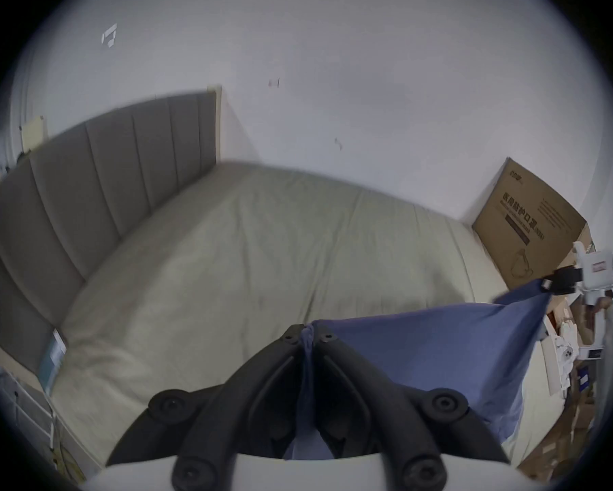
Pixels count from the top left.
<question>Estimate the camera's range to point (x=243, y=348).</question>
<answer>29.2 cm</answer>
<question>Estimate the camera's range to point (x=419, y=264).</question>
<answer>53.5 cm</answer>
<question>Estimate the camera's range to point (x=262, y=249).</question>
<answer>47.3 cm</answer>
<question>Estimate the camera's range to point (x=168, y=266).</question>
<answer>38.1 cm</answer>
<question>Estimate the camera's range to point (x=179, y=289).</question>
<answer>34.6 cm</answer>
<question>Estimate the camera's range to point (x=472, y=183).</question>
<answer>74.9 cm</answer>
